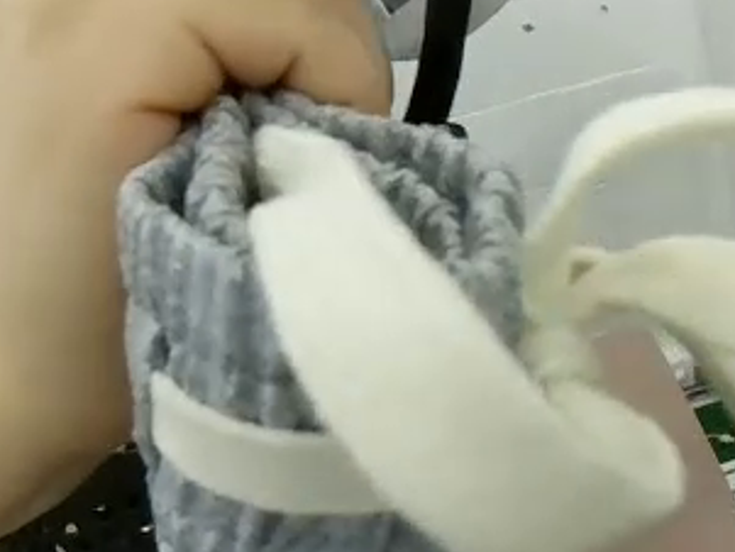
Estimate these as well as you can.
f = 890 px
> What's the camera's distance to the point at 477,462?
~71 mm.
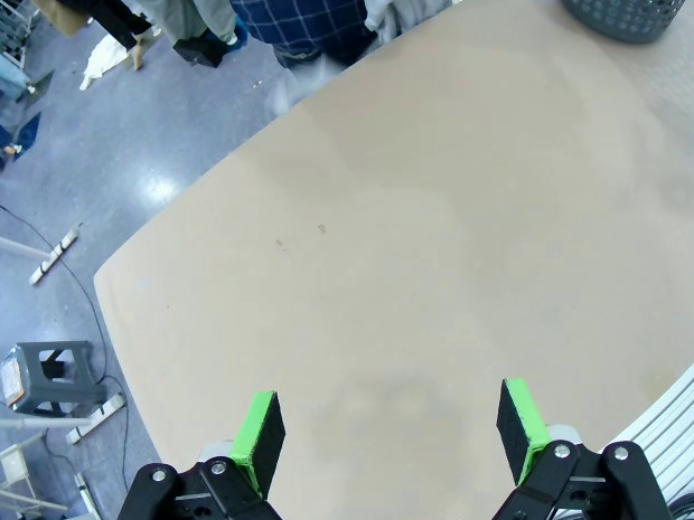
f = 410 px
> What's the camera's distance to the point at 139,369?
~517 mm.
